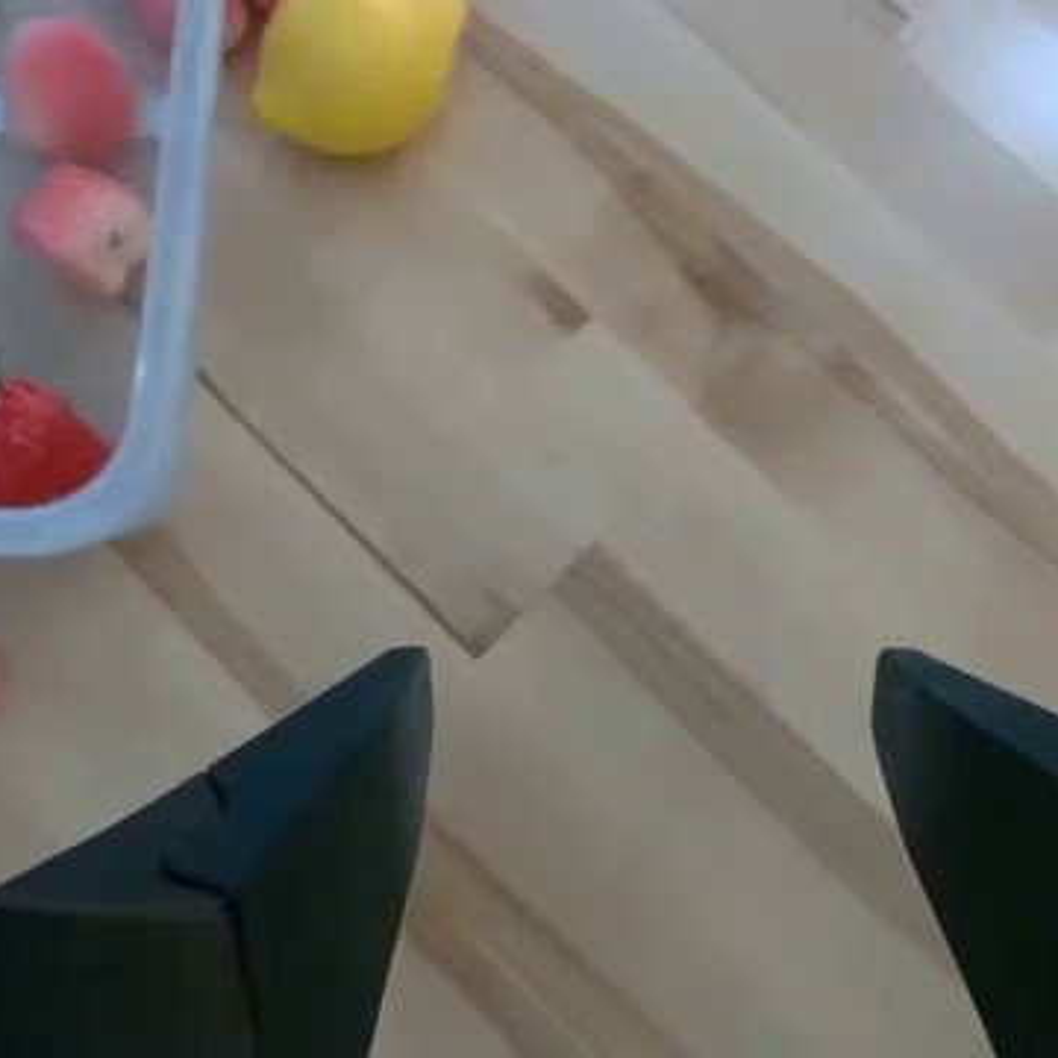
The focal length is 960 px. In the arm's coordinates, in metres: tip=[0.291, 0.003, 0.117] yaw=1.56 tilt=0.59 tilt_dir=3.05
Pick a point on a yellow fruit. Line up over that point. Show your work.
Yellow fruit: at (351, 69)
Where the gripper would land: (604, 726)
Error right in the image ≈ -0.066 m
Error up in the image ≈ 0.157 m
Image right, in the arm's axes = (cos(yaw), sin(yaw)) = (cos(1.56), sin(1.56)) = (0.011, 1.000)
Image up, in the arm's axes = (-sin(yaw), cos(yaw)) = (-1.000, 0.011)
Move = error right × image right + error up × image up = -0.066 × (0.011, 1.000) + 0.157 × (-1.000, 0.011) = (-0.158, -0.064) m
Target = tip + move = (0.291, 0.003) + (-0.158, -0.064) = (0.133, -0.061) m
Length of the move = √((-0.158)² + (-0.064)²) = 0.170 m
Lined up before moving (within 0.02 m)? 0.170 ≥ 0.02, so no
